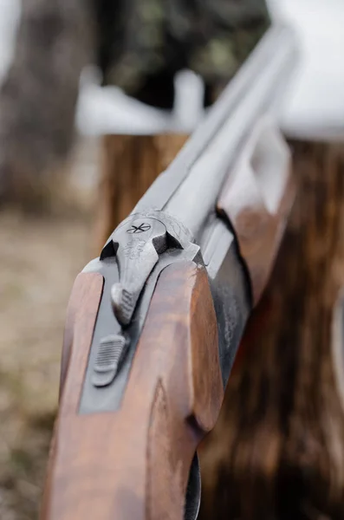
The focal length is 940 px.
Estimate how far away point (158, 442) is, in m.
0.296
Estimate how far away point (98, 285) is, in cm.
33.4
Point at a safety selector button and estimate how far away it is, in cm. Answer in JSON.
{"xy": [108, 359], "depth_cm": 30.6}
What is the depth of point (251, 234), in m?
0.447
